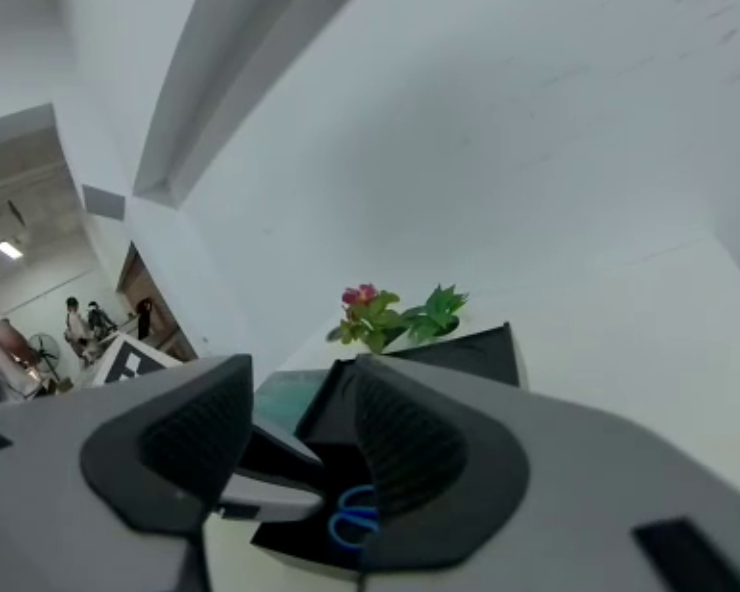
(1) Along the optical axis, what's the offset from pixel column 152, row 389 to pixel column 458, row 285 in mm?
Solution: Roughly 477 millimetres farther from the camera.
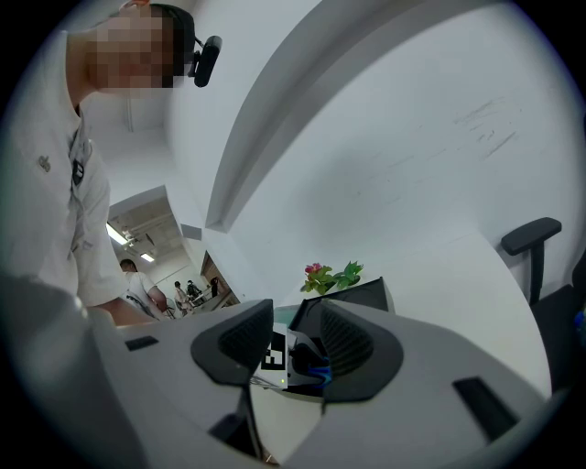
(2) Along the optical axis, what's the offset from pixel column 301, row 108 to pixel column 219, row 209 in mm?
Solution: Roughly 590 millimetres farther from the camera.
